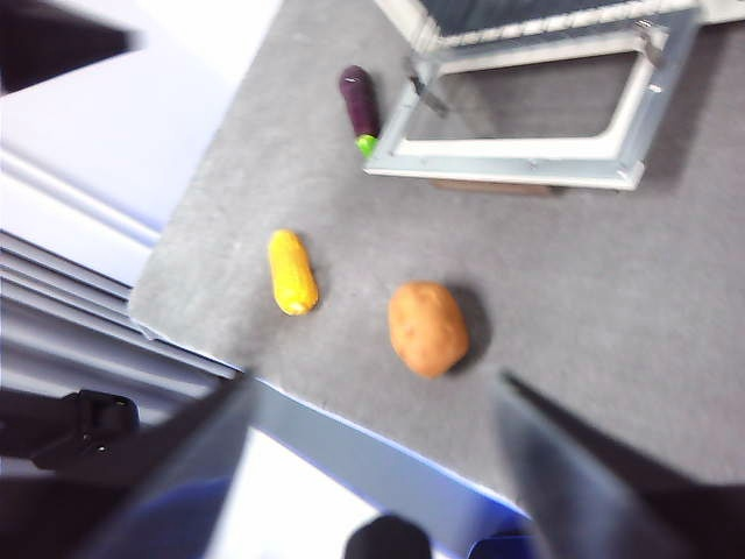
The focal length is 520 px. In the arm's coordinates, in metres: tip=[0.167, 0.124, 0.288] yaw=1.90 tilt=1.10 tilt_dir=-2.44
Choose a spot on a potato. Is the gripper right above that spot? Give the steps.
Potato: at (425, 319)
Spot straight below the gripper: (653, 551)
Error right in the picture ≈ -0.116 m
Error up in the picture ≈ 0.170 m
Picture right, in the arm's axes = (cos(yaw), sin(yaw)) = (cos(1.90), sin(1.90)) = (-0.323, 0.946)
Picture up, in the arm's axes = (-sin(yaw), cos(yaw)) = (-0.946, -0.323)
Move = error right × picture right + error up × picture up = -0.116 × (-0.323, 0.946) + 0.170 × (-0.946, -0.323) = (-0.123, -0.165) m
Target = tip + move = (0.167, 0.124) + (-0.123, -0.165) = (0.044, -0.041) m
Distance to move = √((-0.123)² + (-0.165)²) = 0.206 m
Lined up (within 0.02 m)? 0.206 ≥ 0.02, so no
